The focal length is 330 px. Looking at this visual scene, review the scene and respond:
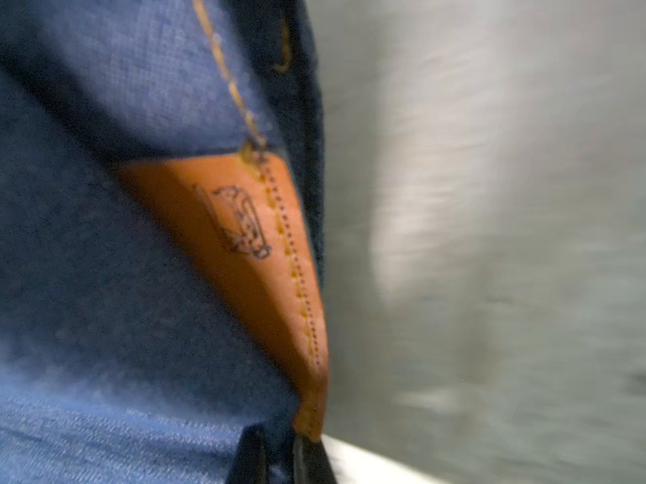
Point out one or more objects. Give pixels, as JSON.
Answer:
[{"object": "trousers", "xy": [22, 280]}]

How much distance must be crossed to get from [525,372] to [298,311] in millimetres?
47

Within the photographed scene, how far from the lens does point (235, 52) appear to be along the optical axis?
2.03 inches

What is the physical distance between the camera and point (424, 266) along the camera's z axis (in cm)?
7.3

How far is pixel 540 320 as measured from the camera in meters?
0.070

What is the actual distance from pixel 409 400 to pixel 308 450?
2.7 centimetres

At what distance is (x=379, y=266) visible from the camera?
77 mm

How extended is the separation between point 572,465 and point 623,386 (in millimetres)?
20

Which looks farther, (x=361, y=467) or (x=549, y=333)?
(x=361, y=467)

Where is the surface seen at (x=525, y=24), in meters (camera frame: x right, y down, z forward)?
(0.030, -0.031, 0.057)

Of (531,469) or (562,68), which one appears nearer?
(562,68)

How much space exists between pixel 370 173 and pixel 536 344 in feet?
0.146

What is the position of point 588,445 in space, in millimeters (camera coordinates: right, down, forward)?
(52, 38, 75)

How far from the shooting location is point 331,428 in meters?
0.095

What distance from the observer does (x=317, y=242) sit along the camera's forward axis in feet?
0.245

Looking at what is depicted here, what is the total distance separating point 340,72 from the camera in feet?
0.206

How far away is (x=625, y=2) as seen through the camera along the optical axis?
5.4 centimetres
